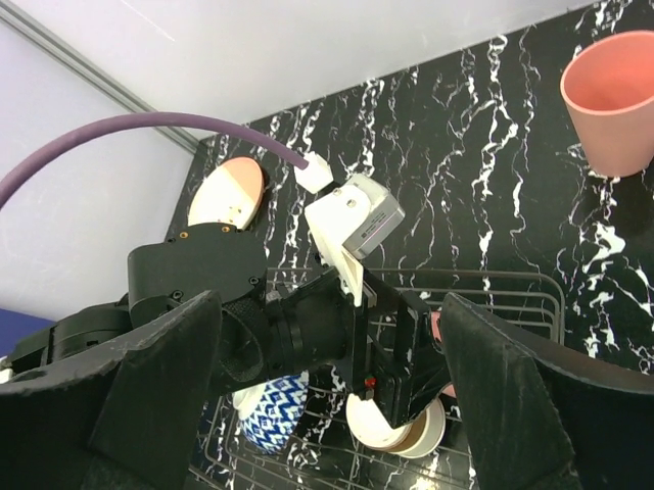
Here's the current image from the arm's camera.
Input: Suppose another picture is butted against this photo's left edge. Is the pink cup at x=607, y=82 nearer that shared border than the opposite edge?
Output: no
Input: After a top-bottom mirror of this image, would the pink cup sit in the right or left half?
Output: right
